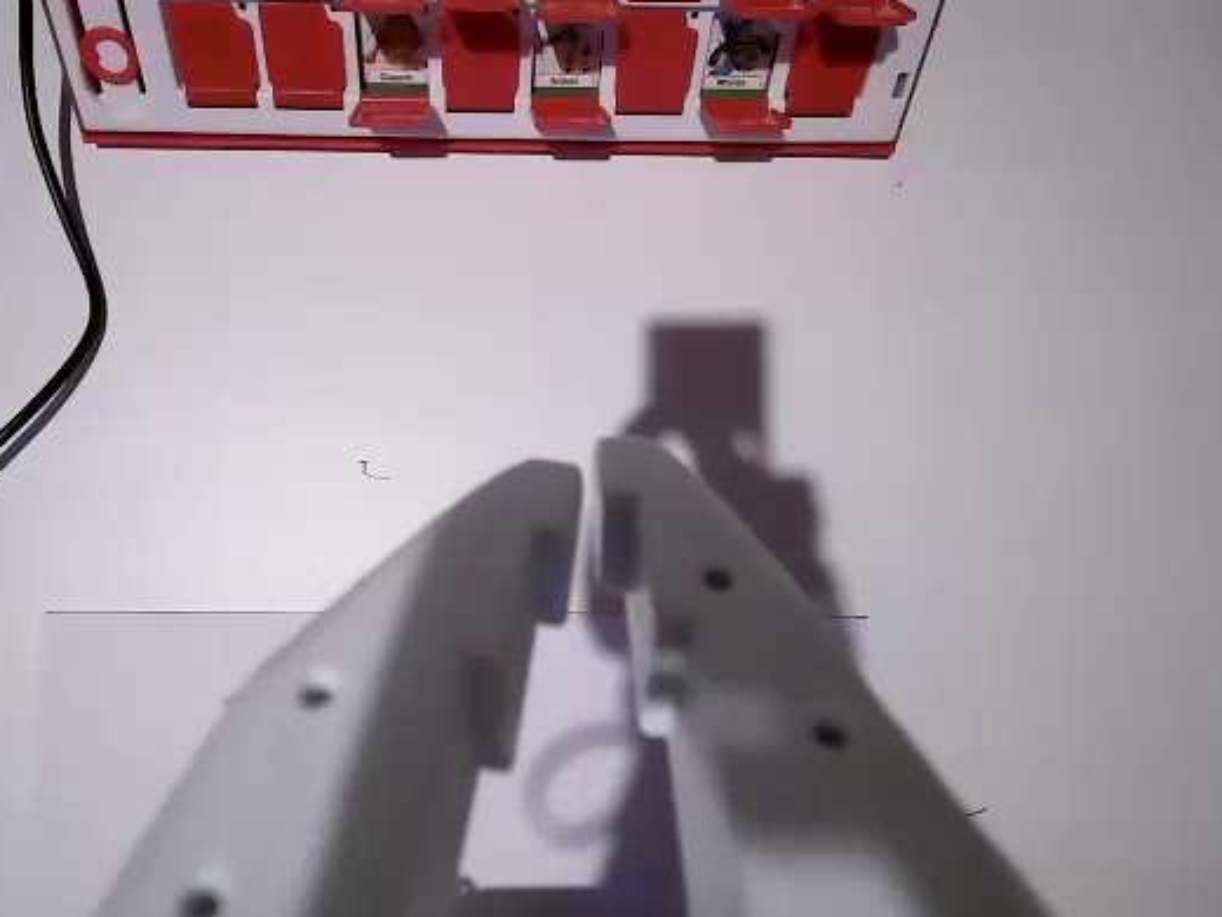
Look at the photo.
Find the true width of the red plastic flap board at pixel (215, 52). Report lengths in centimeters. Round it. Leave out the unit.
3

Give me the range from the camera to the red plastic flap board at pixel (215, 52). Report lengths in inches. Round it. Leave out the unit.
12

